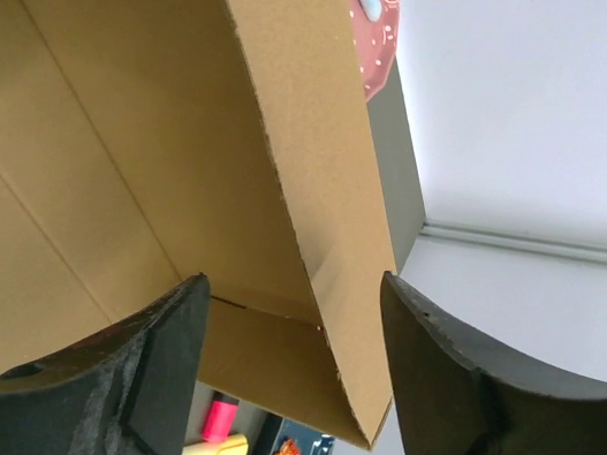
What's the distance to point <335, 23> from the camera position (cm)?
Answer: Its depth is about 14.1 cm.
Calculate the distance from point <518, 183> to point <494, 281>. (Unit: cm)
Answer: Around 16.8 cm.
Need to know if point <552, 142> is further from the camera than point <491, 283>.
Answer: No
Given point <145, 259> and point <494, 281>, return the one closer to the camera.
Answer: Closer: point <145, 259>
